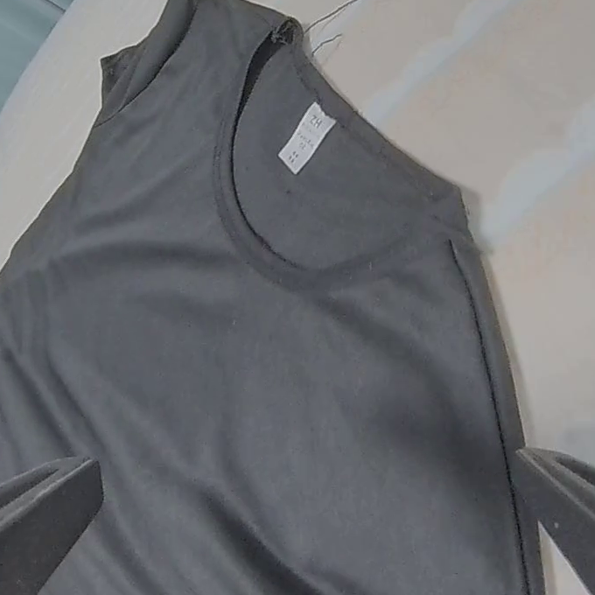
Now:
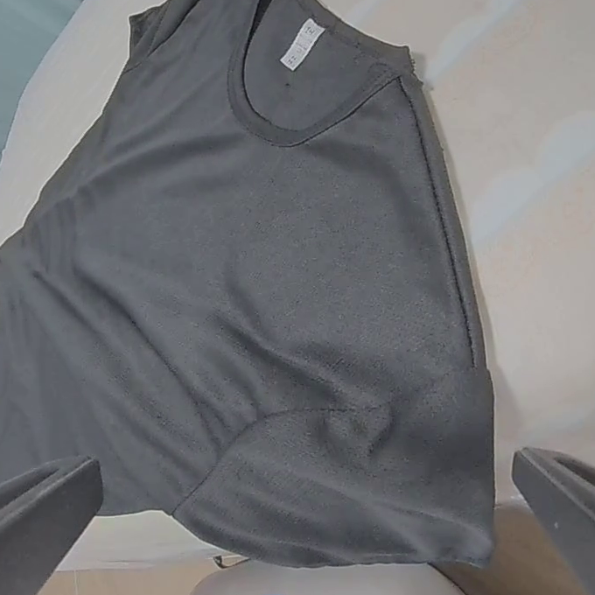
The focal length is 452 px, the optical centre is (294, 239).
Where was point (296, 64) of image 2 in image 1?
[299, 165]
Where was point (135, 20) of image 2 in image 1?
[107, 62]
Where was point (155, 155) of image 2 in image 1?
[131, 246]
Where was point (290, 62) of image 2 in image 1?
[291, 160]
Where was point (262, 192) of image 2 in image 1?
[262, 345]
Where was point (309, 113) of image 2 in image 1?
[319, 245]
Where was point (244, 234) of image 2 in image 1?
[241, 396]
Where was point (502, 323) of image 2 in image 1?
[567, 592]
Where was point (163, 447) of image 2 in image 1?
out of view
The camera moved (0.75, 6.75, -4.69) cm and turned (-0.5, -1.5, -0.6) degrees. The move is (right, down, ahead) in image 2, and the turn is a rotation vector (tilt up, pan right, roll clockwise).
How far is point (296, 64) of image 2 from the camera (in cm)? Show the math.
In image 1: (299, 165)
Lens distortion: too large to triangulate
Estimated depth ≈ 25.8 cm
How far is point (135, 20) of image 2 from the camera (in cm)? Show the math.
In image 1: (107, 62)
Lens distortion: too large to triangulate
Estimated depth ≈ 48.4 cm
